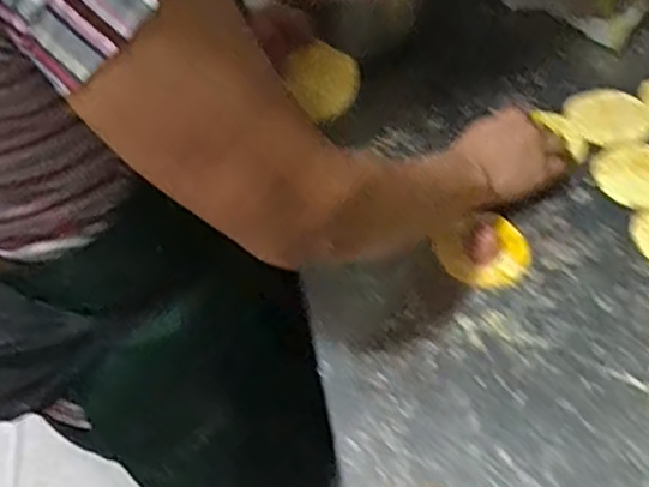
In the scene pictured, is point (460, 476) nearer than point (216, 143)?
No

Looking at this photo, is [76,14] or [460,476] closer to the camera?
[76,14]

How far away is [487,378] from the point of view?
60.0cm

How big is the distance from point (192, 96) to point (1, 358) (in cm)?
31.8

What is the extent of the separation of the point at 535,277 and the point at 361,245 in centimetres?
20.6

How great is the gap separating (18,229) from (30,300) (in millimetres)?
80

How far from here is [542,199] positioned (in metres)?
0.72

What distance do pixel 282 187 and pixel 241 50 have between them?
9.2 cm

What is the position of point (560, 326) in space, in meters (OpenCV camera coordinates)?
(0.196, 0.069, 0.628)

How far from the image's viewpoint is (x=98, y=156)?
46.9cm

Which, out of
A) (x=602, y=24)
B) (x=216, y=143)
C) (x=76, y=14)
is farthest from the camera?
(x=602, y=24)

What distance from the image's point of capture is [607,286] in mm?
653

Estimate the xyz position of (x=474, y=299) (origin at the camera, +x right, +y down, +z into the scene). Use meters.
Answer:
(0.128, 0.048, 0.649)

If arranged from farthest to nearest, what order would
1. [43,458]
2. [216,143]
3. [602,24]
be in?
[43,458] > [602,24] > [216,143]

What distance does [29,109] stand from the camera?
42.5cm

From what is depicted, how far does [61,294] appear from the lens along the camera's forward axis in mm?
564

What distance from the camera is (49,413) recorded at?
619 mm

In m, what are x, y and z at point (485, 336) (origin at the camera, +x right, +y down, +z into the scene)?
(0.133, 0.077, 0.626)

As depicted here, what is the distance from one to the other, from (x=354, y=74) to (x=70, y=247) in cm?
33.1

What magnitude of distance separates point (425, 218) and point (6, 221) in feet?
0.94

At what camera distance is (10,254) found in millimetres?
525

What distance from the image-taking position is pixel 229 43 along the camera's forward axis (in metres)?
0.38

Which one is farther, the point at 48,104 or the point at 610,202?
the point at 610,202
